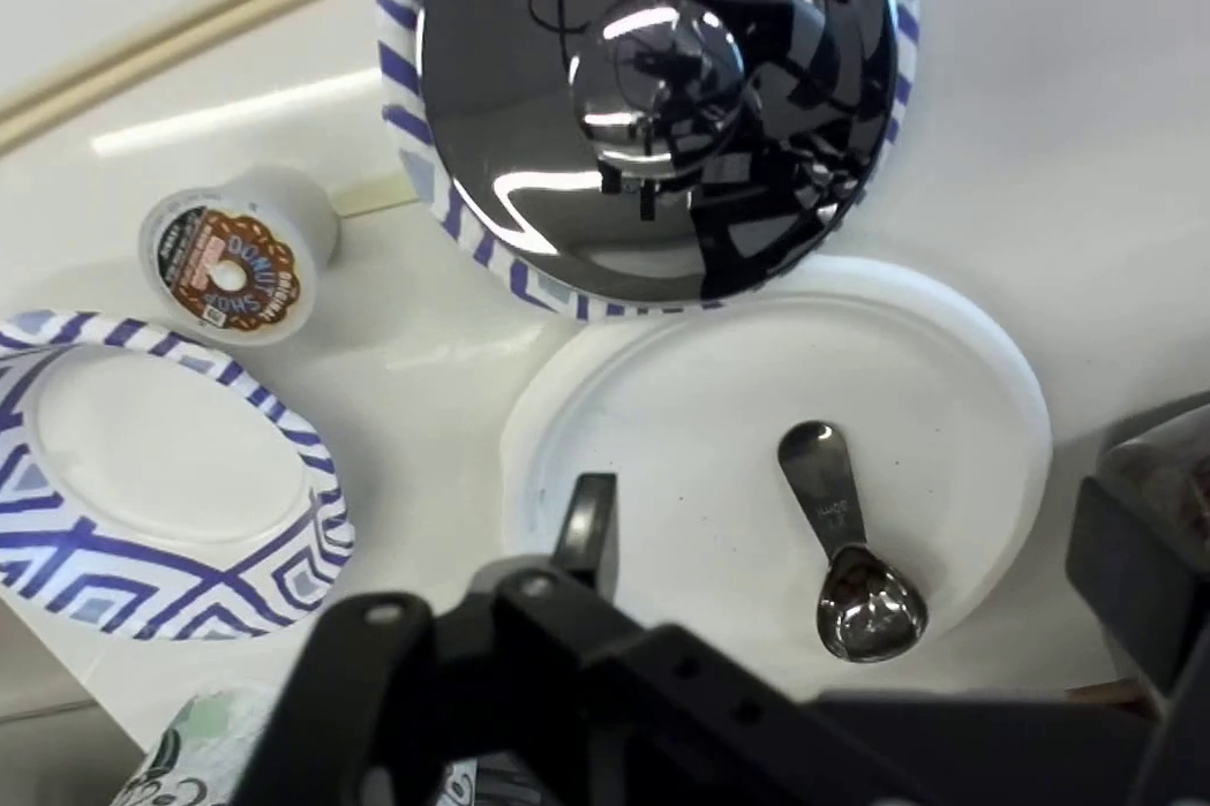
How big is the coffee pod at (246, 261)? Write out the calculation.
Real size: about 4.8 cm
Opposite edges: (222, 184), (272, 341)
Apparent size = sqrt((272 - 222)^2 + (341 - 184)^2) = 165 px
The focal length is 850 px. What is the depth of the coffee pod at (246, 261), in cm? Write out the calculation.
Distance from the camera = focal length * real size / apparent size = 850 * 4.8 / 165 = 24.7 cm
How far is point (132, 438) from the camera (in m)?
0.334
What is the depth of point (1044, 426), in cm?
33.5
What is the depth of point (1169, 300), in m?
0.319
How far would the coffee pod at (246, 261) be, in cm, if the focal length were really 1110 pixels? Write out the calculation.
Distance from the camera = focal length * real size / apparent size = 1110 * 4.8 / 165 = 32.3 cm
